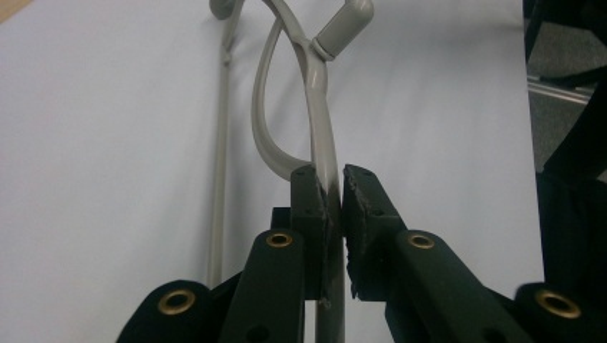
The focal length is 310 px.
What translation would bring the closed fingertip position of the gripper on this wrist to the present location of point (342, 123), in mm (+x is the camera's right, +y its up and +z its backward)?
(22, 45, -140)

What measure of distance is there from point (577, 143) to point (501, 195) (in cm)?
26.8

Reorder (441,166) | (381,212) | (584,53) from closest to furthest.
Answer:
(381,212), (441,166), (584,53)

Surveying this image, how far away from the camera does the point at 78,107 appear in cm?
25.5

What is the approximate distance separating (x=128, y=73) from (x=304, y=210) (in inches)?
10.68

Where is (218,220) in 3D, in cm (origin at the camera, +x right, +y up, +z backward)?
(-5.5, -3.3, -20.5)

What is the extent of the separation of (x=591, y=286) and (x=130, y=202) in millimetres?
363

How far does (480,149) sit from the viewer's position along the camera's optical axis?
0.798ft

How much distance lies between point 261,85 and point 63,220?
169mm

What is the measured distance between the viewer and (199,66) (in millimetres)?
283

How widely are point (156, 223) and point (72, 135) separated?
0.110 metres

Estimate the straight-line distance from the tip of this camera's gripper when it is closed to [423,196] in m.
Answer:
0.132

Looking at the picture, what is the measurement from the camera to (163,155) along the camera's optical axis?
0.233m

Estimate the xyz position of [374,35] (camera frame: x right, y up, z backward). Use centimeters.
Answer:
(7.3, 13.8, -31.3)

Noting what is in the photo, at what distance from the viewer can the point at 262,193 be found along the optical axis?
0.218 meters

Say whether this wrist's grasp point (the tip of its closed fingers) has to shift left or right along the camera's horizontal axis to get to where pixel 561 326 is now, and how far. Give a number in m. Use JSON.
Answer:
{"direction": "right", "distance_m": 0.033}

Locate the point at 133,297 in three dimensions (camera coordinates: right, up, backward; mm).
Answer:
(-99, -75, -181)

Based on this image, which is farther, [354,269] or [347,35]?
[347,35]

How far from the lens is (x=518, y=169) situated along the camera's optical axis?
0.771 ft

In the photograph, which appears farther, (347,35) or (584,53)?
(584,53)

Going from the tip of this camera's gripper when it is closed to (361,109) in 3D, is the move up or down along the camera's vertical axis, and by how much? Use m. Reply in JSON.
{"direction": "up", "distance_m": 0.058}

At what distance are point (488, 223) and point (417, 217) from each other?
1.95 inches

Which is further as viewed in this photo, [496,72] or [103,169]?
[496,72]

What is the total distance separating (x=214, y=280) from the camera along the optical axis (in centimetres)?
18.5

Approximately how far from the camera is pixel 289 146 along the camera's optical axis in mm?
239

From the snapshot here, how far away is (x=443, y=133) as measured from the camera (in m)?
0.250

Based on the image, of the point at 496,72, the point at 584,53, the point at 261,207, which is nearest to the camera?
the point at 261,207
